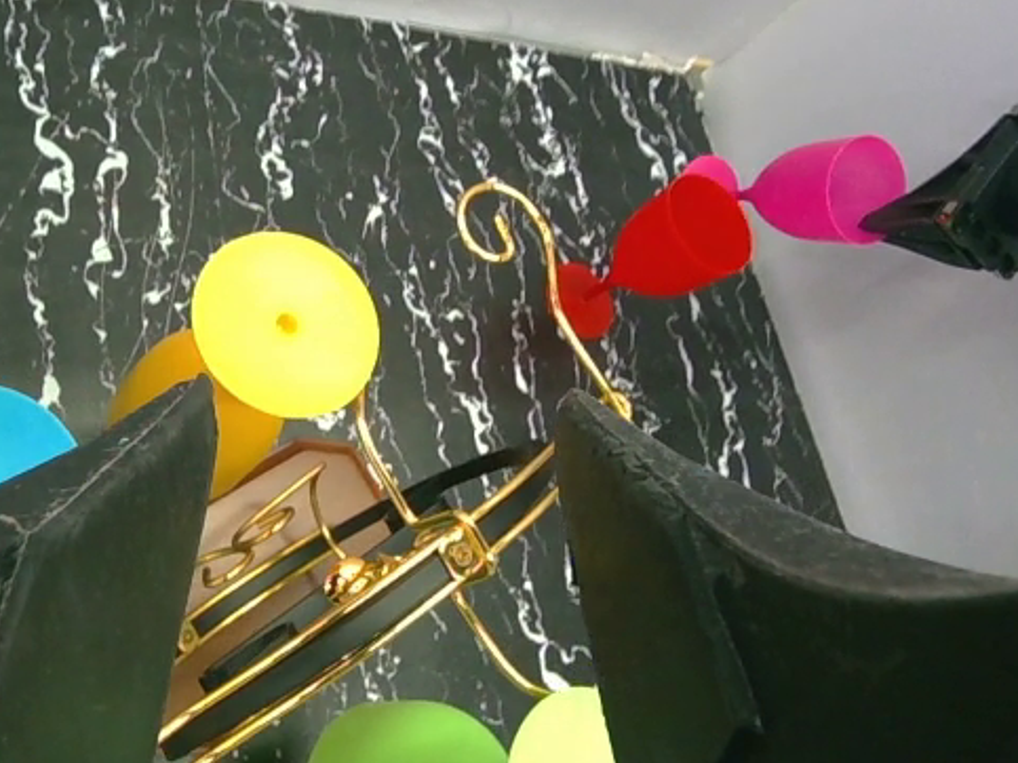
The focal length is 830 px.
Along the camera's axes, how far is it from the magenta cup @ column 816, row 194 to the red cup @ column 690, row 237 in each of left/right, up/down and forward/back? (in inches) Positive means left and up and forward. 3.3, -1.1, 1.5
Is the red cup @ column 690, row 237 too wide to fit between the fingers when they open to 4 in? no
